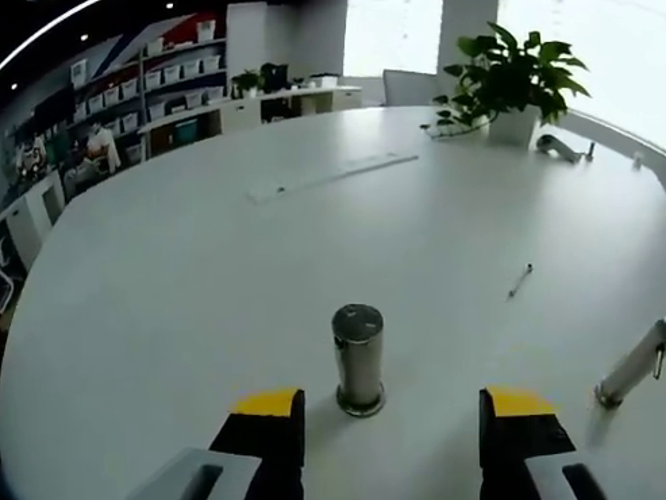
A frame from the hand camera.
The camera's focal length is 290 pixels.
Say the depth of the spot at pixel (349, 49). (Unit: millimeters)

That's 3330mm.

Now find how far the bare pin located at (357, 360) is from the spot at pixel (349, 49). (Unit: millimeters)

Approximately 4318mm.

What's the z-distance of the bare pin located at (357, 360) from the camera? (Unit: millimeters)

Around 105mm.

